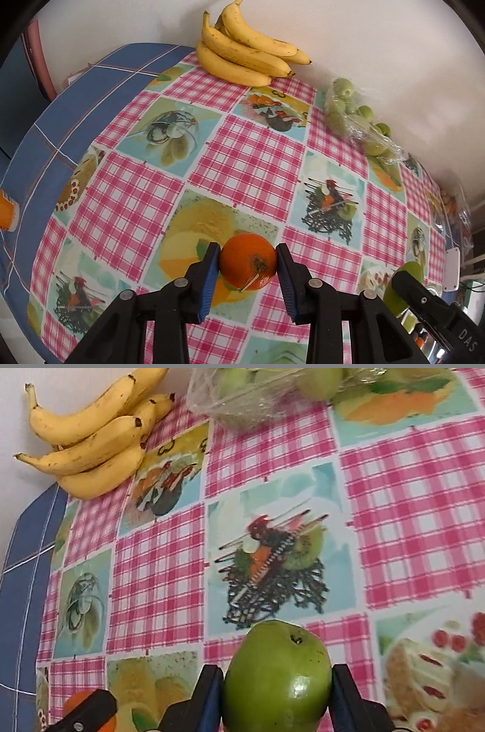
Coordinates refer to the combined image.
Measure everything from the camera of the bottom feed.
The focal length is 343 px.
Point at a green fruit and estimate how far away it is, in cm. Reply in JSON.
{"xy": [275, 699], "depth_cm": 10.0}
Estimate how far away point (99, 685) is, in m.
0.296
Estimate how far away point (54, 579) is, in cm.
40.2
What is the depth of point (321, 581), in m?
0.222
